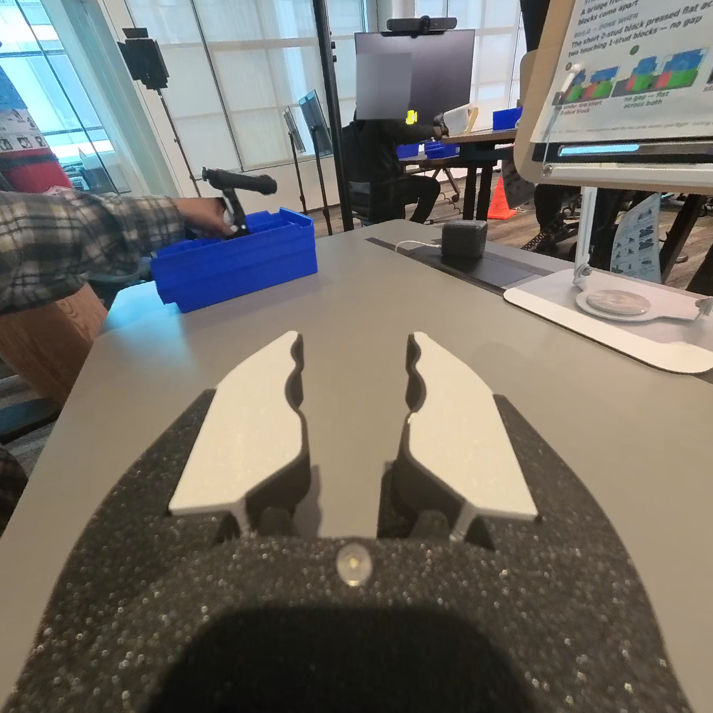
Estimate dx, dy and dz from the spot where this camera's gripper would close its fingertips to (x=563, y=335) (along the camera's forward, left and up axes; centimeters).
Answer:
(20.6, -24.2, 1.5)

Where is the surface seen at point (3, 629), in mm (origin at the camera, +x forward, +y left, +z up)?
(183, 216, -167)

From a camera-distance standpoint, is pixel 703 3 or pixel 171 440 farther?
pixel 703 3

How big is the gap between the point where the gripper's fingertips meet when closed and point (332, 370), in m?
0.211

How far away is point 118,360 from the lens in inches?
16.87

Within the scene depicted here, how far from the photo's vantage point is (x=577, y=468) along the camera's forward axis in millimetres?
220

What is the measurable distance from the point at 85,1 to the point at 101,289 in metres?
3.473

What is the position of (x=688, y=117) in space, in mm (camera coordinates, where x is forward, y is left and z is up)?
(247, -274, 197)

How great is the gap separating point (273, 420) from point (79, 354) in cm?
90.9

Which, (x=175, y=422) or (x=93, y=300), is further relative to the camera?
(x=93, y=300)

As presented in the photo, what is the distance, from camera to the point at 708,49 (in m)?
0.232

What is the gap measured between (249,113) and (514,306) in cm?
536.6

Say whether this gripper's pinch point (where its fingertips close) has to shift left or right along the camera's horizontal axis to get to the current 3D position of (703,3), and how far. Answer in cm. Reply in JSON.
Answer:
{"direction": "right", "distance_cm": 26.6}

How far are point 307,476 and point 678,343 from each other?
0.417 meters

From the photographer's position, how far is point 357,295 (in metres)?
0.505

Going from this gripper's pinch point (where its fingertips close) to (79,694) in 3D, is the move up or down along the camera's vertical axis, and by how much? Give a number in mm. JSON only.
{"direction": "down", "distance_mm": 51}

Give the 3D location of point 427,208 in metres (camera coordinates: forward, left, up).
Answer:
(2.536, -0.606, 1.255)

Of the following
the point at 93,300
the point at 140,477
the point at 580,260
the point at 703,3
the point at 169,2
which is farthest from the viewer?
the point at 169,2

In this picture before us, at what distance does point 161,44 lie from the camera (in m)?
3.562

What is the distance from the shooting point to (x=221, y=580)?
0.047m

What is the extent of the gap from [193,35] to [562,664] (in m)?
5.709

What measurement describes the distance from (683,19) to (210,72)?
17.752 ft

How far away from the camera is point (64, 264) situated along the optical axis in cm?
43.3

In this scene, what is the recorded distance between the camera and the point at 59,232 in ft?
1.359

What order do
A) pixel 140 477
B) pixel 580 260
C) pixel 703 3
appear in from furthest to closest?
pixel 580 260 → pixel 703 3 → pixel 140 477

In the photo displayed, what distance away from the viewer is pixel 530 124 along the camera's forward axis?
36.8 centimetres

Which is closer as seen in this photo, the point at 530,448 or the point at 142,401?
the point at 530,448
